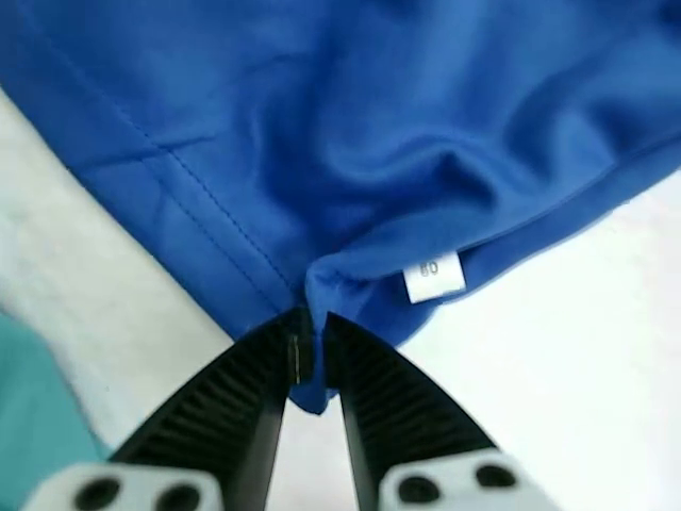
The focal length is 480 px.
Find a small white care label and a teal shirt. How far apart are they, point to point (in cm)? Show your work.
Small white care label: at (438, 277), depth ≈ 12.7 cm
Teal shirt: at (46, 437), depth ≈ 14.7 cm
Gap in the image plane ≈ 12.6 cm
Depth gap = 14.7 − 12.7 = 2.0 cm
Distance = √(gap in the image plane² + depth gap²) = √(12.6² + 2.0²) = 12.8 cm
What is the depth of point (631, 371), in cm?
14.1
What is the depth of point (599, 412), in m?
0.147
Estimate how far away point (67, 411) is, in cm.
15.1
